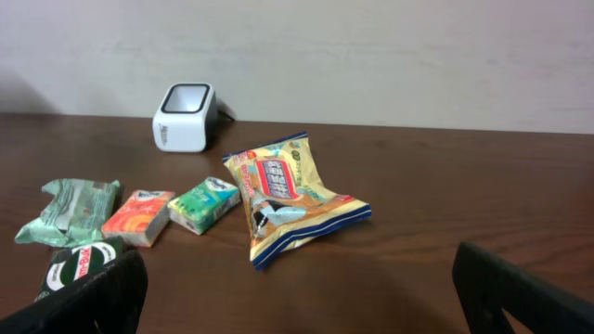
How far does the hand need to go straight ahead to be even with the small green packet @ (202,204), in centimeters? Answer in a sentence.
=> In the pointing direction, the distance still to close between the jaws and the small green packet @ (202,204) is 21.8 cm.
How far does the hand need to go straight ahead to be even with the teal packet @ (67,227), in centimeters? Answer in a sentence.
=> In the pointing direction, the distance still to close between the jaws and the teal packet @ (67,227) is 18.0 cm.
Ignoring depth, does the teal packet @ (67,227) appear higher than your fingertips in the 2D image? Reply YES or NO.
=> YES.
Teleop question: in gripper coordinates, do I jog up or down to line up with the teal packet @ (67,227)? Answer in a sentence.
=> For pointing at the teal packet @ (67,227), the required vertical shift in gripper coordinates is down.
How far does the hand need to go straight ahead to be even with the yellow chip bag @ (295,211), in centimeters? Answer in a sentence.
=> In the pointing direction, the distance still to close between the jaws and the yellow chip bag @ (295,211) is 17.6 cm.
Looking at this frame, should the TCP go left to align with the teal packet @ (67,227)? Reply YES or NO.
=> YES
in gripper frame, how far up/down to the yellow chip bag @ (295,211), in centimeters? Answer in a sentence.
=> The TCP, moving up or down in the end effector's frame to center on the yellow chip bag @ (295,211), needs to go 9.1 cm down.
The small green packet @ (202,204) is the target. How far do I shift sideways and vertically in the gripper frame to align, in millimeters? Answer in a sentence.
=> The in-plane displacement from the gripper axis to the small green packet @ (202,204) amounts to 105 mm to the left and 110 mm down.
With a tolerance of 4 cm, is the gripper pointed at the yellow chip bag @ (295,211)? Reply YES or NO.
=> NO
